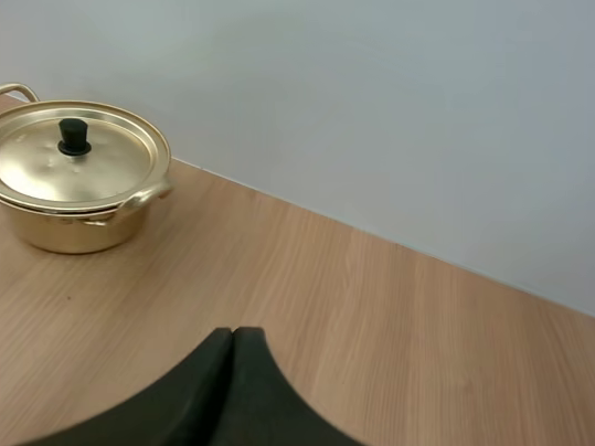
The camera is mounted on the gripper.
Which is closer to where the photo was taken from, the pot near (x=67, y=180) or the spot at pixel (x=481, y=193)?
The pot near (x=67, y=180).
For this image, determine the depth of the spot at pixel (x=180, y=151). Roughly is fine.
0.53 m.
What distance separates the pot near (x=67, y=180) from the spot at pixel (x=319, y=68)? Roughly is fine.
0.26 m.
